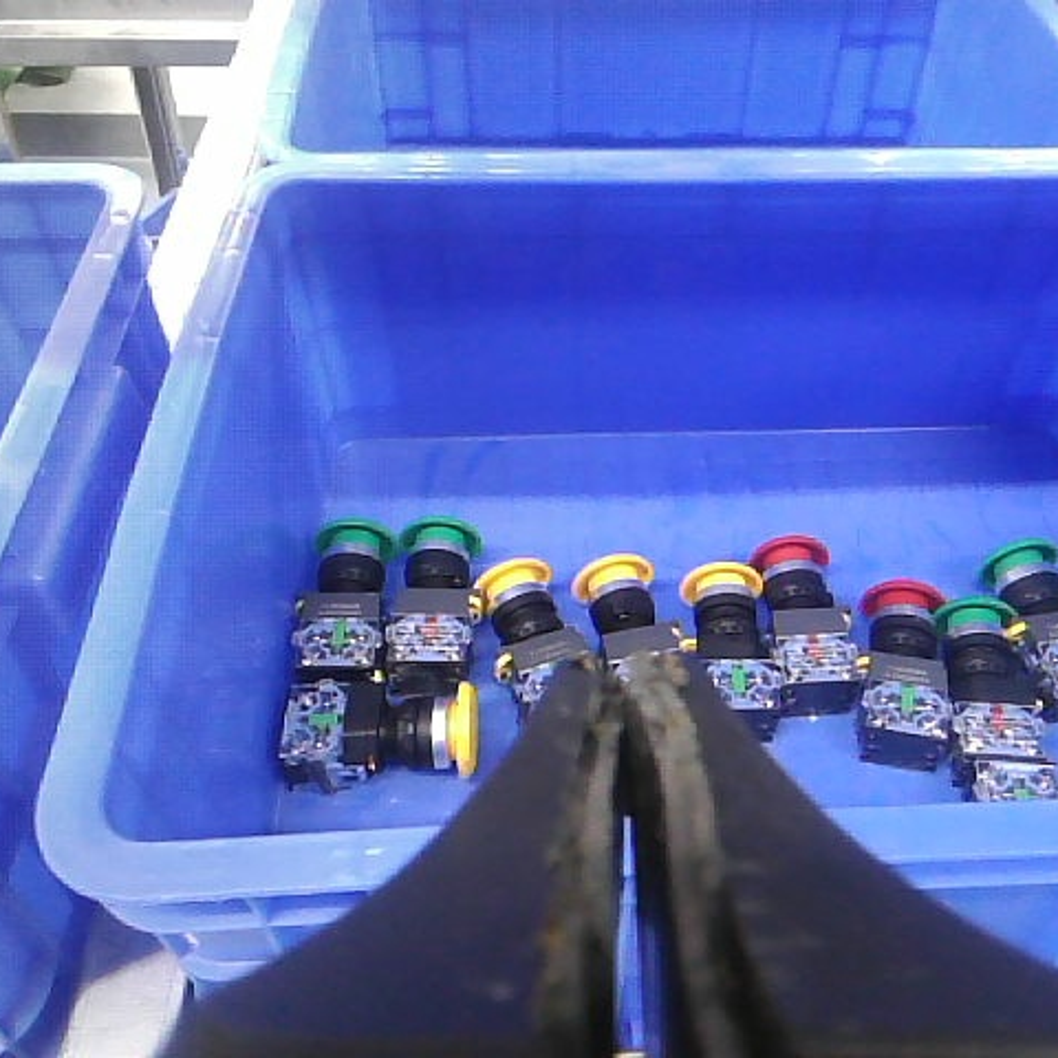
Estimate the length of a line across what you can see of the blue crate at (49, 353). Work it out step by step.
Real size ≈ 32.8 cm
Opposite edges: (40, 166), (40, 1015)
Size in pixels = 1015 − 166 = 849 px
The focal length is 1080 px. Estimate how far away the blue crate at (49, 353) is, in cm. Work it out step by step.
Distance from the camera = focal length × real size ÷ size in pixels = 1080 × 32.8 ÷ 849 = 41.7 cm
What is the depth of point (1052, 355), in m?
0.568
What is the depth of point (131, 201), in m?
0.449
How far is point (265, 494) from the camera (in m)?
0.439
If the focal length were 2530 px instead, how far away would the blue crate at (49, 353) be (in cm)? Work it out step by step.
Distance from the camera = focal length × real size ÷ size in pixels = 2530 × 32.8 ÷ 849 = 97.7 cm
